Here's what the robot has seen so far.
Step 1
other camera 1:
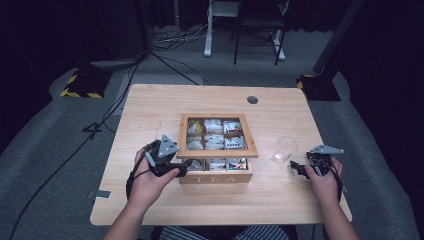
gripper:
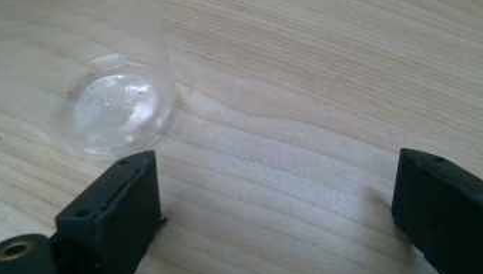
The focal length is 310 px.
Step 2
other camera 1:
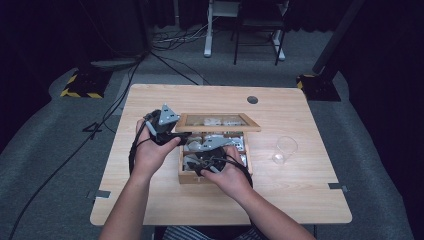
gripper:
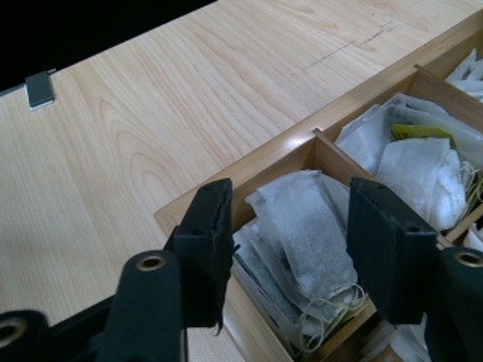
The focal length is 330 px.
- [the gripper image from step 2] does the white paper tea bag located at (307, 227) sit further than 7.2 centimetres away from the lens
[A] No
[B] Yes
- B
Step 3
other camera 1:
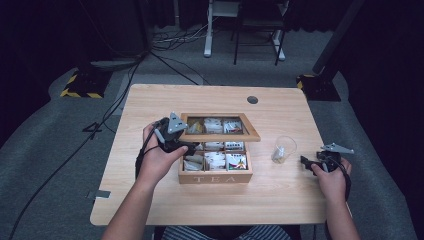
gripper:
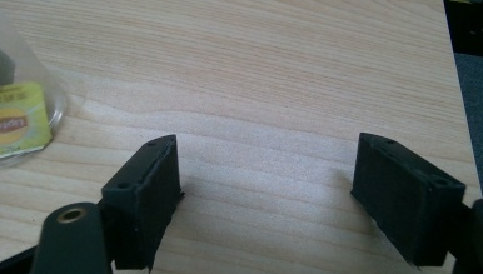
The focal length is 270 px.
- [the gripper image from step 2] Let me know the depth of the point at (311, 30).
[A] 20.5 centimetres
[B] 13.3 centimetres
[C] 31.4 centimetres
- C
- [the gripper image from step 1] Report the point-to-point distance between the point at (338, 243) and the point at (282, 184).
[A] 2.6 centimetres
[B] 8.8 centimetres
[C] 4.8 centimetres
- A
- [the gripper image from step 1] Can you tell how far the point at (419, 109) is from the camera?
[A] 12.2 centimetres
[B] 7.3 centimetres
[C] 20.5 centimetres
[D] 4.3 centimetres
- A
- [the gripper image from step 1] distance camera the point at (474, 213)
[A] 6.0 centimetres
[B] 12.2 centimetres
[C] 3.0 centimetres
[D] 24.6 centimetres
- A
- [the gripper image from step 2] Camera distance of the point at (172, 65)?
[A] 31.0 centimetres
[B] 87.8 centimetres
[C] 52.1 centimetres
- A
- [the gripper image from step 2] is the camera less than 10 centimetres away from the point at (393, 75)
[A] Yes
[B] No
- B
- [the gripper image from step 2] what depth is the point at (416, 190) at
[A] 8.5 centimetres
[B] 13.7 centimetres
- B
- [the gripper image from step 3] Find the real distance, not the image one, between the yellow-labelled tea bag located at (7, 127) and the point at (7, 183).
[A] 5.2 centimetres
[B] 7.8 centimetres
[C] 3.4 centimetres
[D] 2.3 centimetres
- D
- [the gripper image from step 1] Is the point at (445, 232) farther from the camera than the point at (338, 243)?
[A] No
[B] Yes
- A
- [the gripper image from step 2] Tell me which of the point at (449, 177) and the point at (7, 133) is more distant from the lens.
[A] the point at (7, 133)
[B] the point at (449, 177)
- A
